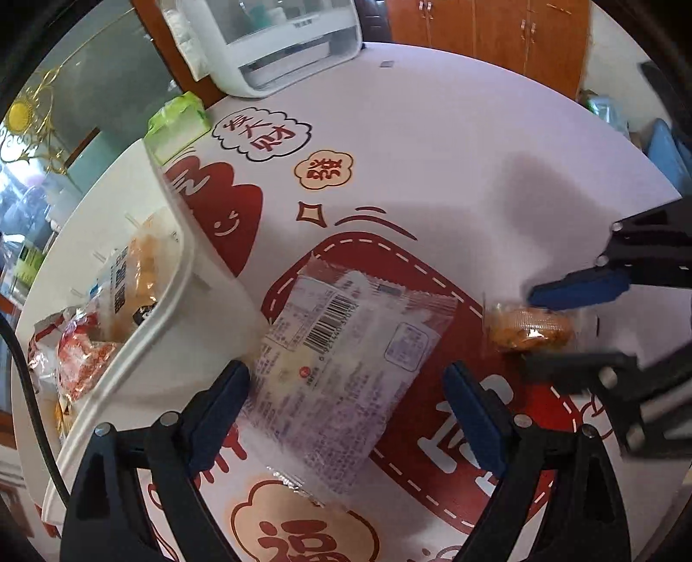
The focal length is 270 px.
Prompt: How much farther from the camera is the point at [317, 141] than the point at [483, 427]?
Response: 15.5 cm more distance.

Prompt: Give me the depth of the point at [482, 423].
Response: About 7.1 cm.

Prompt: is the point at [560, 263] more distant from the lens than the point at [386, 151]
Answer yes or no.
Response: no

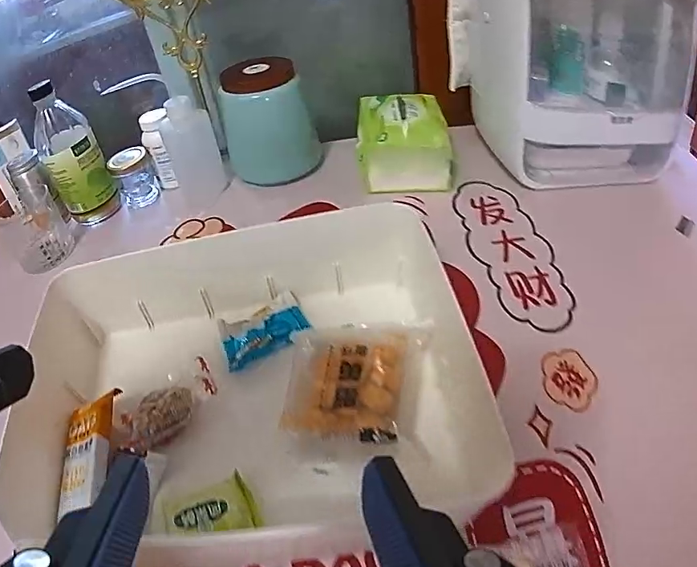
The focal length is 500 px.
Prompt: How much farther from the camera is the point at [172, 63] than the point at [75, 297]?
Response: 17.6 cm more distance.

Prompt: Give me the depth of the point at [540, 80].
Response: About 44.8 cm.

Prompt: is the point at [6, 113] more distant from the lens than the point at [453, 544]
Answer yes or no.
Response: yes

